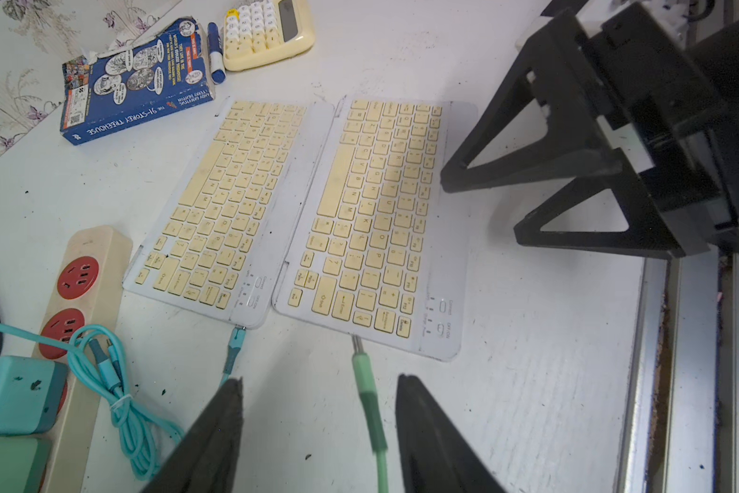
Which side of the image is free of the plug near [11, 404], right or left?
A) right
B) left
A
Sliding the camera sideways to get the plug out of the shot quickest, which way should it move, left or right?
A) right
B) left
A
